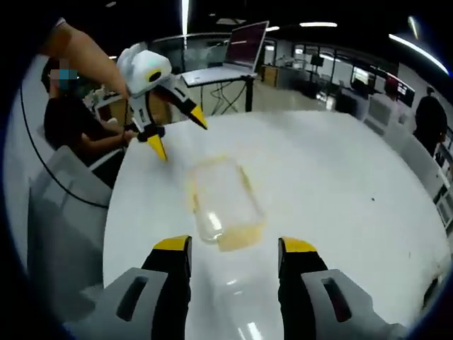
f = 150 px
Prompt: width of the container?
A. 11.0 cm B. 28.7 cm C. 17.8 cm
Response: A

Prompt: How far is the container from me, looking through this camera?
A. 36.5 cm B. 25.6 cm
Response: B

